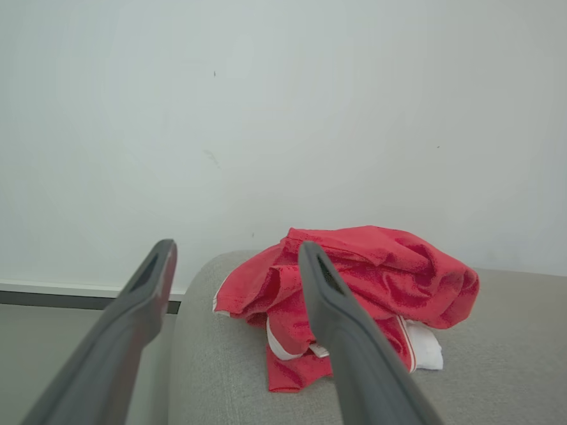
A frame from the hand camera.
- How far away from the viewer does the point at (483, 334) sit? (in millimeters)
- ~389 mm
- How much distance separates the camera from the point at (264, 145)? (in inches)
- ~26 in
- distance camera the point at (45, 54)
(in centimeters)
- ~50 cm
